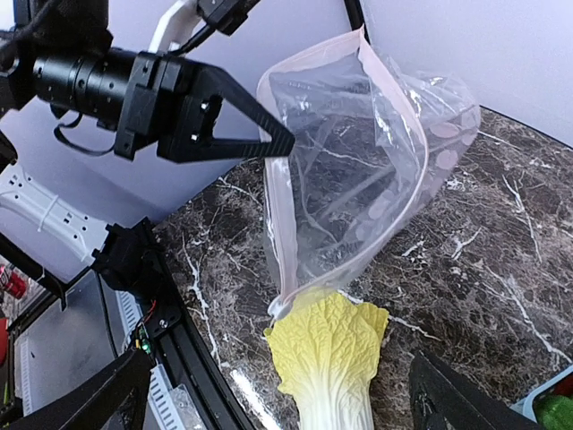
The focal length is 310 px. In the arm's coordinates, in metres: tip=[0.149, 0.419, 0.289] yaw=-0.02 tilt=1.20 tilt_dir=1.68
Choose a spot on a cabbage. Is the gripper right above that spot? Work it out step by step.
Cabbage: at (325, 345)
Where the gripper would land: (350, 413)
Offset right in the picture ≈ -0.015 m
Offset up in the picture ≈ 0.066 m
Picture right, in the arm's axes = (cos(yaw), sin(yaw)) = (cos(-0.02), sin(-0.02)) = (1.000, -0.020)
Picture up, in the arm's axes = (-sin(yaw), cos(yaw)) = (0.020, 1.000)
Move = offset right × picture right + offset up × picture up = -0.015 × (1.000, -0.020) + 0.066 × (0.020, 1.000) = (-0.014, 0.066) m
Target = tip + move = (0.149, 0.419) + (-0.014, 0.066) = (0.135, 0.485) m
Distance to move = √((-0.014)² + 0.066²) = 0.067 m
Lined up (within 0.02 m)? 0.067 ≥ 0.02, so no
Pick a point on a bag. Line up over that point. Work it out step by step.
Bag: at (382, 134)
Where the gripper would land: (350, 413)
Offset right in the picture ≈ 0.062 m
Offset up in the picture ≈ 0.131 m
Picture right, in the arm's axes = (cos(yaw), sin(yaw)) = (cos(-0.02), sin(-0.02)) = (1.000, -0.020)
Picture up, in the arm's axes = (-sin(yaw), cos(yaw)) = (0.020, 1.000)
Move = offset right × picture right + offset up × picture up = 0.062 × (1.000, -0.020) + 0.131 × (0.020, 1.000) = (0.065, 0.130) m
Target = tip + move = (0.149, 0.419) + (0.065, 0.130) = (0.214, 0.549) m
Distance to move = √(0.065² + 0.130²) = 0.145 m
Lined up already (within 0.02 m)? 0.145 ≥ 0.02, so no
